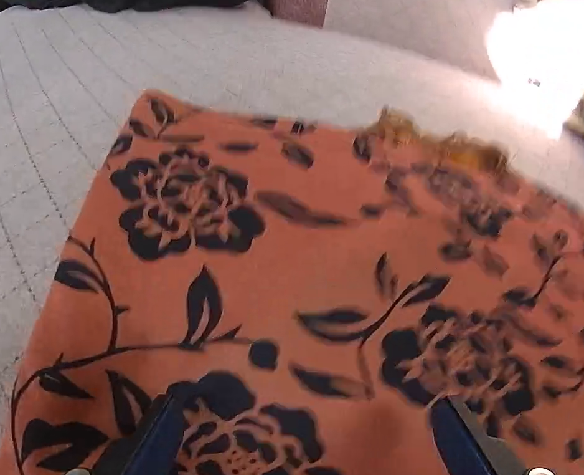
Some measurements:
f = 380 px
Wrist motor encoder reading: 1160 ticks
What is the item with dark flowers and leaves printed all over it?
It is a piece of patterned fabric.

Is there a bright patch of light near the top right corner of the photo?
Yes, there is a bright patch of light there.

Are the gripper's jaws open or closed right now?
The gripper is open.

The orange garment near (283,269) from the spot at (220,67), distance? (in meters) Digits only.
0.273

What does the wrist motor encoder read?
1160 ticks

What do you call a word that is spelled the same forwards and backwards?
It is called a palindrome.

